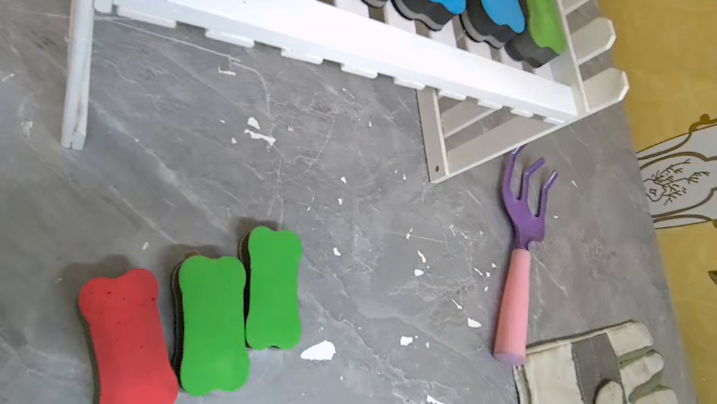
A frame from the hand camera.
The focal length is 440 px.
farther one between the garden fork and the red eraser @ <117, 302>	the garden fork
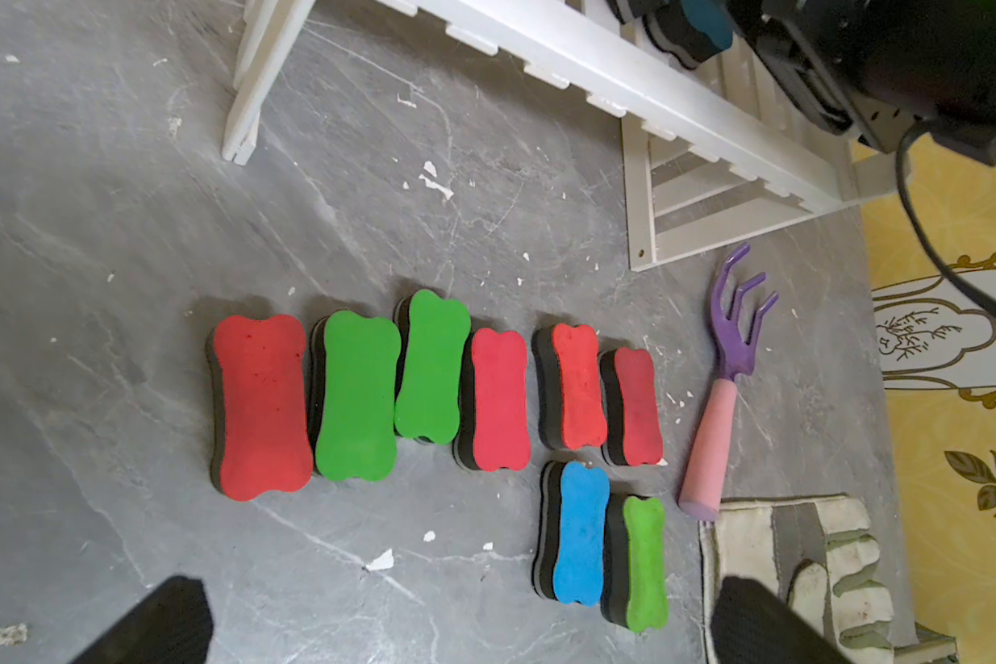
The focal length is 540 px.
farther one between the red eraser @ <264, 460> and the green eraser @ <435, 322>	the green eraser
